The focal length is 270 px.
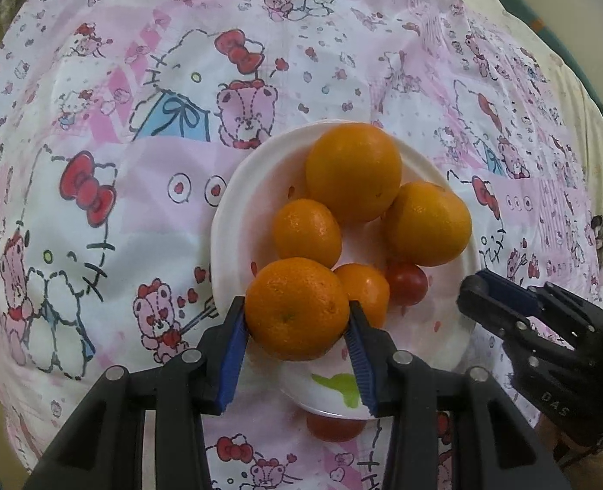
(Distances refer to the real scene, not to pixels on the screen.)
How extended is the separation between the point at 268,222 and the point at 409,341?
129 millimetres

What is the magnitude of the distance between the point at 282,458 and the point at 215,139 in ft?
0.70

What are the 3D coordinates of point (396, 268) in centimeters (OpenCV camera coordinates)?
(6.1, 1.5, 16.3)

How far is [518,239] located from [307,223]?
0.851 ft

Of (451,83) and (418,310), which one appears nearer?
(418,310)

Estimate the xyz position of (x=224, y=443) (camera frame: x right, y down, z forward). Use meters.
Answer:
(-0.046, 0.122, 0.125)

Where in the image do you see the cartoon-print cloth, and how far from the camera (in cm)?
(121,178), 12.5 cm

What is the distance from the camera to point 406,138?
0.689ft

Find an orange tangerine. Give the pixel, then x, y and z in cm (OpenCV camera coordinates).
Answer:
(294,299), at (-0.3, 2.0, 9.8)

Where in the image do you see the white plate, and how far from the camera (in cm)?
(229, 230), 13.7 cm

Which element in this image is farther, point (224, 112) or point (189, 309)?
point (224, 112)

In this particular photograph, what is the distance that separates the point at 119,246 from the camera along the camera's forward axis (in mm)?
118

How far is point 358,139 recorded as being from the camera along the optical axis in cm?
13.4

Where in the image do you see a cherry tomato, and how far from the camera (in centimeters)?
(406, 284), 15.9 centimeters

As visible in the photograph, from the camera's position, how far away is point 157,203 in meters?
0.13

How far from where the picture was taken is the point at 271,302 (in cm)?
9.9

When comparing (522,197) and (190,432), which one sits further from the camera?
(522,197)

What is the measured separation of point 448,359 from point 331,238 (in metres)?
0.12

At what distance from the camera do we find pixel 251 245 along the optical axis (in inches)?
5.81

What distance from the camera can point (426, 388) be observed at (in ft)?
0.20

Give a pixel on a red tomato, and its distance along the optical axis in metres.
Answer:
(333,429), 0.129 metres

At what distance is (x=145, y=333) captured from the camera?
0.12 metres
